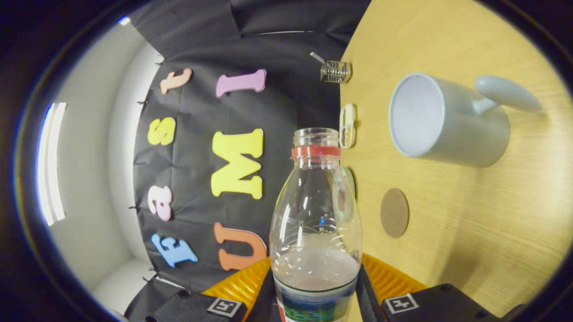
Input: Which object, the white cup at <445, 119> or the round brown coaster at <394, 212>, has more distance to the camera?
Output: The round brown coaster sits farther back.
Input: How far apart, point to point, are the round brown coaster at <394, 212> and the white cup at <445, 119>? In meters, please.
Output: roughly 0.261 meters
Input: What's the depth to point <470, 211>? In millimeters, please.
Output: That's 111 millimeters.
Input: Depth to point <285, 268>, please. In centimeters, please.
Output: Roughly 9.1 centimeters from the viewpoint.
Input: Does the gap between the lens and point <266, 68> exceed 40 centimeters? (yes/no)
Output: yes
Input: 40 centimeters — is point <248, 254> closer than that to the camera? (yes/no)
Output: no
